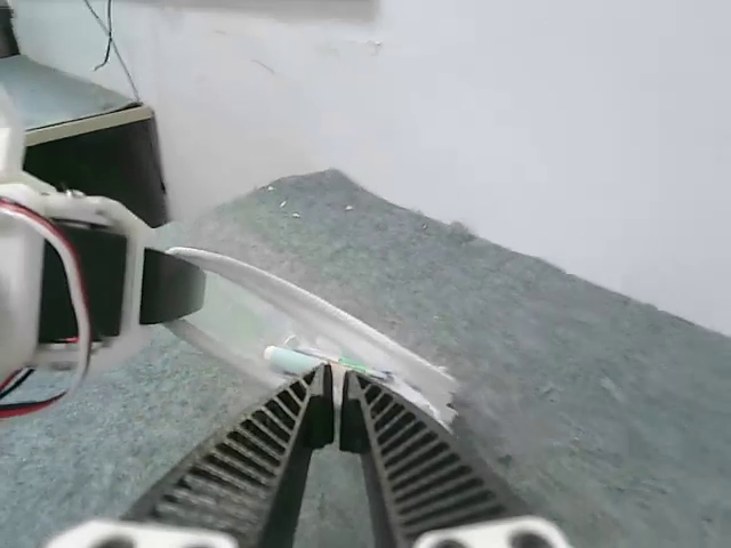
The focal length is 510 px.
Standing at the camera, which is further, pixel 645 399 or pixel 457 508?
pixel 645 399

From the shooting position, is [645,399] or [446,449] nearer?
[446,449]

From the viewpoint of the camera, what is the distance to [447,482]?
0.090 meters

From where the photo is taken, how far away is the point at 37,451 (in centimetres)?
37.0

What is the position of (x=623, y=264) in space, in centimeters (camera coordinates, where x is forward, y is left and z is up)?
(57.5, -27.5, 1.2)

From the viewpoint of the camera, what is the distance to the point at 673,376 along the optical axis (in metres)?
0.466

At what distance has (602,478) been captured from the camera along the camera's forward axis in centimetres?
38.9

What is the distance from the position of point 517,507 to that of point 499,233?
1.997ft

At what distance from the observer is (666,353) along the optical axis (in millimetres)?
489

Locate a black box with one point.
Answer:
(86, 150)

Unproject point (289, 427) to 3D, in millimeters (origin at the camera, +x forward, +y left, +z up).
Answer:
(110, 18, -33)

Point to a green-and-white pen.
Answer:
(299, 361)

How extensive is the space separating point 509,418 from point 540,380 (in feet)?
0.181

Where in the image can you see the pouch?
(314, 314)

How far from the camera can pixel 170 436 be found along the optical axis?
1.250 feet

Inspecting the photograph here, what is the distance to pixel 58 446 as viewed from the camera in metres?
0.373

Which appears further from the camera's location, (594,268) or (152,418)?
(594,268)

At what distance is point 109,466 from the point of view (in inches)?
14.16

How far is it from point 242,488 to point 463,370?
412 millimetres

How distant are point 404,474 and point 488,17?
53.4 cm
